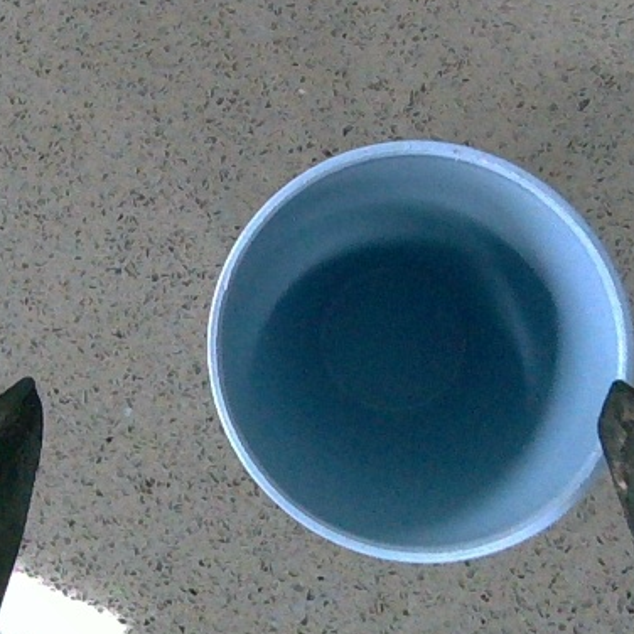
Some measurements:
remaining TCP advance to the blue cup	10.5 cm
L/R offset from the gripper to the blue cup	right 4.9 cm
